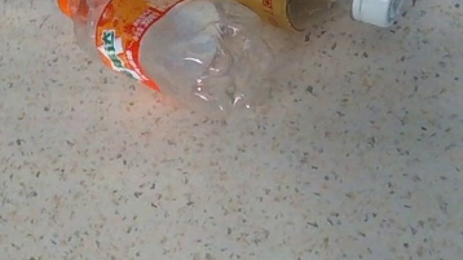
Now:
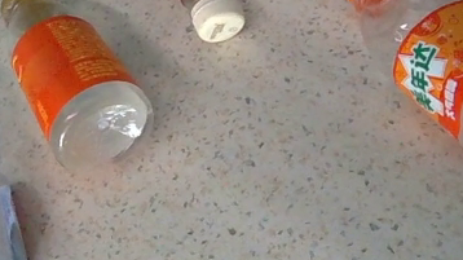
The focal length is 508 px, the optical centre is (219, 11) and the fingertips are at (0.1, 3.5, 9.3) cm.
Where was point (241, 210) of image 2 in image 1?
[34, 238]
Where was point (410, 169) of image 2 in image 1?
[153, 134]
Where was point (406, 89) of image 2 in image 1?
[119, 72]
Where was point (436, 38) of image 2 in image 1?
[112, 22]
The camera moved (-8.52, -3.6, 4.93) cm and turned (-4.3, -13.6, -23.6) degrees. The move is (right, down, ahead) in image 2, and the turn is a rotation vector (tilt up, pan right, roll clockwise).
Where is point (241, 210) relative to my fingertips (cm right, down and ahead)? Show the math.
Match in image 1: (34, 238)
Lens distortion: small
Without the rotation = (34, 238) rotated by (4.3, 13.6, 23.6) degrees = (102, 120)
Parallax in x = 102 - 241 = -139 px
Pixels from centre = 102 - 219 = -117 px
Depth = (focal length * move right - pixels from centre * move ahead) / parallax = (508 * (-8.52) - (-117) * 4.93) / (-139) = (-4328.16 - (-576.81)) / (-139) = -3751.35 / (-139) = 27.0 cm
Right of the camera = (x - centre x) * depth / focal length = (241 - 219) * 27.0 / 508 = 1.2 cm
Down from the camera = (y - centre y) * depth / focal length = (210 - 11) * 27.0 / 508 = 10.6 cm
From the fingertips = (right, down, depth) - fingertips = (1.2, 10.6, 27.0) - (0.1, 3.5, 9.3) = (1.1, 7.1, 17.7) cm
Is that point where the fingertips would close? no
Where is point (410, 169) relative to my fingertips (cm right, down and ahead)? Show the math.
Match in image 1: (153, 134)
Lens distortion: small
Without the rotation = (153, 134) rotated by (4.3, 13.6, 23.6) degrees = (236, 83)
Parallax in x = 236 - 410 = -174 px
Pixels from centre = 236 - 219 = 17 px
Depth = (focal length * move right - pixels from centre * move ahead) / parallax = (508 * (-8.52) - 17 * 4.93) / (-174) = (-4328.16 - 83.81) / (-174) = -4411.97 / (-174) = 25.4 cm
Right of the camera = (x - centre x) * depth / focal length = (410 - 219) * 25.4 / 508 = 9.5 cm
Down from the camera = (y - centre y) * depth / focal length = (169 - 11) * 25.4 / 508 = 7.9 cm
From the fingertips = (right, down, depth) - fingertips = (9.5, 7.9, 25.4) - (0.1, 3.5, 9.3) = (9.4, 4.4, 16.1) cm
Is that point where the fingertips would close? no
